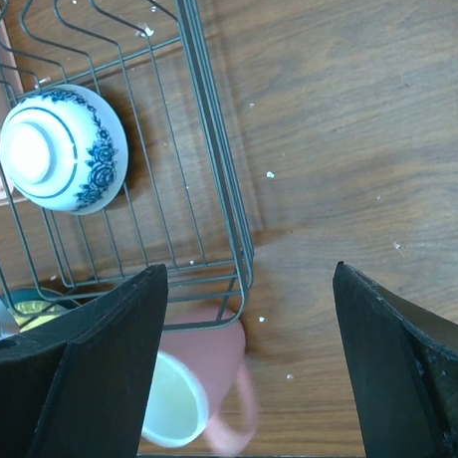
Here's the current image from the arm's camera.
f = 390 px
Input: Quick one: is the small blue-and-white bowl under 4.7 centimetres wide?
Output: No
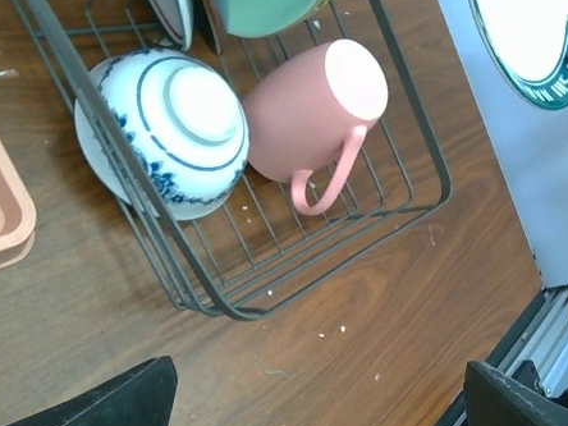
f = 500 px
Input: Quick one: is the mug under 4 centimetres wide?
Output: No
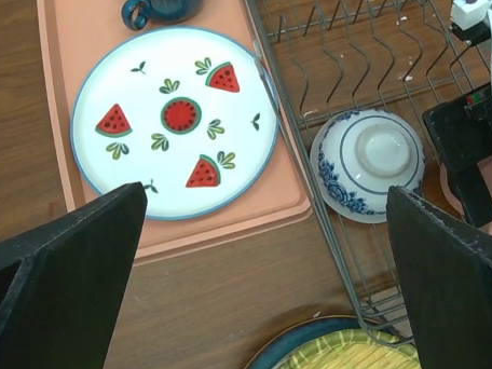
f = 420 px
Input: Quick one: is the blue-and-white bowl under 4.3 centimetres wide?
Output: No
